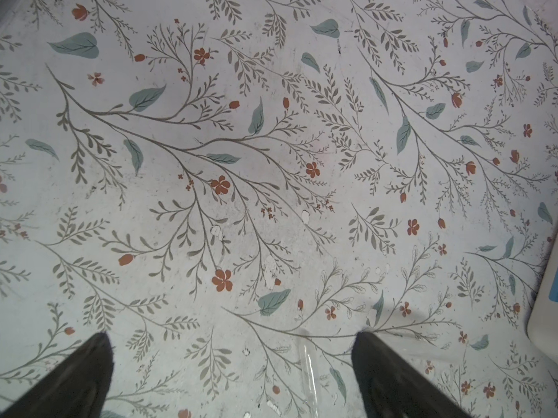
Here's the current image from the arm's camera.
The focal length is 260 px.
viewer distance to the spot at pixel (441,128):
31.9 centimeters
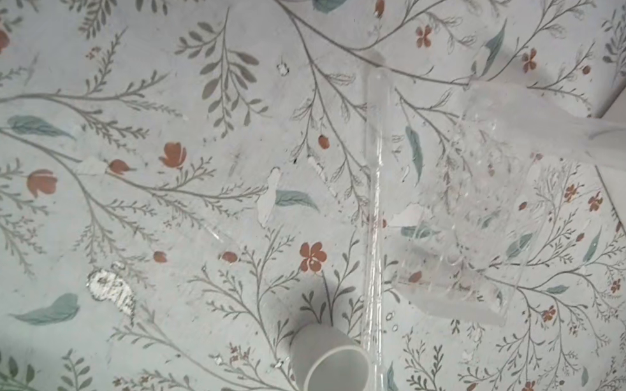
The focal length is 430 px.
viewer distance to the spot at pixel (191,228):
21.7 centimeters
